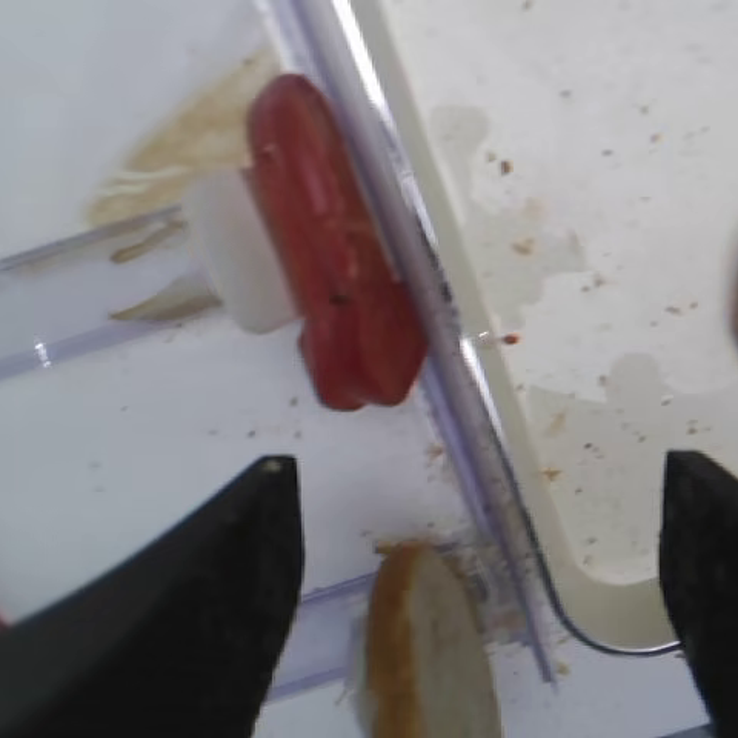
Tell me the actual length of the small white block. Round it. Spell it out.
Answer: four centimetres
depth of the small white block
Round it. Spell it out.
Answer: nineteen centimetres
